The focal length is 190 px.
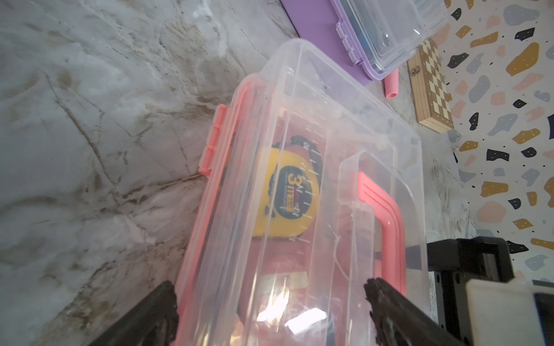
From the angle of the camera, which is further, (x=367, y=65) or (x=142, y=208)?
(x=367, y=65)

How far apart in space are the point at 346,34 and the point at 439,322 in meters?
0.293

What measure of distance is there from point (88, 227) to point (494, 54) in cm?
85.7

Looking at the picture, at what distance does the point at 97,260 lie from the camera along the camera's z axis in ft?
0.465

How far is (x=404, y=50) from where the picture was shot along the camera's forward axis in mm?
260

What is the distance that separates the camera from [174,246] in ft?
0.550

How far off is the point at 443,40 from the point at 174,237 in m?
0.838

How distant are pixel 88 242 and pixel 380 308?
190mm

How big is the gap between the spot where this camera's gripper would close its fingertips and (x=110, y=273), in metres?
0.132

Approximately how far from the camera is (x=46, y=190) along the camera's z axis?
135mm

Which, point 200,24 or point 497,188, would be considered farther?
point 497,188

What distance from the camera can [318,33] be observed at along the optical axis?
0.270 m

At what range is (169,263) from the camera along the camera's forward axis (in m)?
0.164

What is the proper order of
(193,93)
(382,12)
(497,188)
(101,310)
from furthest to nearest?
1. (497,188)
2. (382,12)
3. (193,93)
4. (101,310)

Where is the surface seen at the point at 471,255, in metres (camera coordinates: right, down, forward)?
(0.146, 0.052, 0.143)

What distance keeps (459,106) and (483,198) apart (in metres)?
0.253

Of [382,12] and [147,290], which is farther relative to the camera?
[382,12]

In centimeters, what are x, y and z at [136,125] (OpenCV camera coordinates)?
(-11.9, -4.5, 16.9)

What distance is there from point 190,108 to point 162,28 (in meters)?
0.080

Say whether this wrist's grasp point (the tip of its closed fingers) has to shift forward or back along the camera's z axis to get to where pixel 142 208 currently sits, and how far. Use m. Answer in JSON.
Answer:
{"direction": "forward", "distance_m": 0.066}

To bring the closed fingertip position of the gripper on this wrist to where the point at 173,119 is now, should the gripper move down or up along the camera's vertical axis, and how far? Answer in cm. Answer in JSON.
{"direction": "up", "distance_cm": 10.5}

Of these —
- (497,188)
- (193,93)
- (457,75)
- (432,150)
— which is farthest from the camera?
(457,75)

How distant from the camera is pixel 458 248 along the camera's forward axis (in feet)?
0.474

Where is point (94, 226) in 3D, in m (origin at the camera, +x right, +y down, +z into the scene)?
(-0.133, 0.032, 0.144)

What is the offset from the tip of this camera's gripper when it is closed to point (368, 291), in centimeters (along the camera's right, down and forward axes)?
(4.7, 0.1, 0.1)

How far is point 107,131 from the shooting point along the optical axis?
15.8 cm

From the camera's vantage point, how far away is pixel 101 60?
16.4 centimetres
